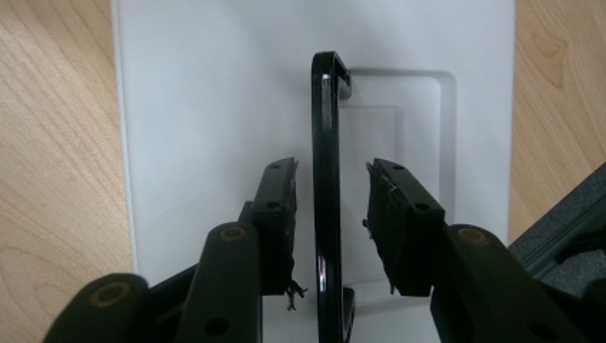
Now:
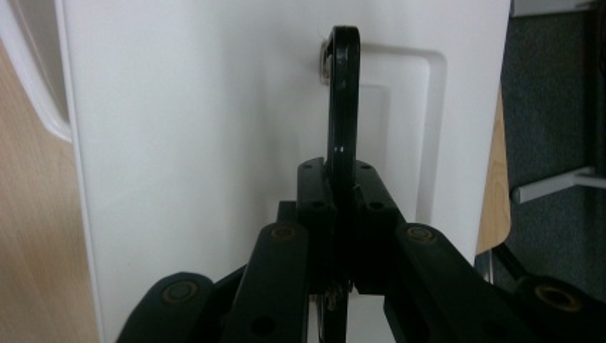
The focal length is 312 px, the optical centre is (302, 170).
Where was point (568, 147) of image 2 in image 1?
out of view
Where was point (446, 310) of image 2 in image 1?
on the gripper
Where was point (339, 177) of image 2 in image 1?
moved
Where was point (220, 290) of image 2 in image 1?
on the gripper
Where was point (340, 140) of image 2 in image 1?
moved
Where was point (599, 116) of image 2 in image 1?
out of view
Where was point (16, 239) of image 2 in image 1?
out of view
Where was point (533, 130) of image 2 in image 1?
out of view
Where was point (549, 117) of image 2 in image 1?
out of view
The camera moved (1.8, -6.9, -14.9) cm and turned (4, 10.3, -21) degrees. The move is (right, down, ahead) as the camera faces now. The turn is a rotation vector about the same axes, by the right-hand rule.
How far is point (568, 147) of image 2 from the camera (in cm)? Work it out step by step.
Same point in image 1: out of view, so can't triangulate
Depth by eye ≈ 140.4 cm
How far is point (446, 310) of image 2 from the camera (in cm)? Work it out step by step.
Same point in image 1: it moves with the camera, so can't triangulate
Depth by eye ≈ 5.2 cm
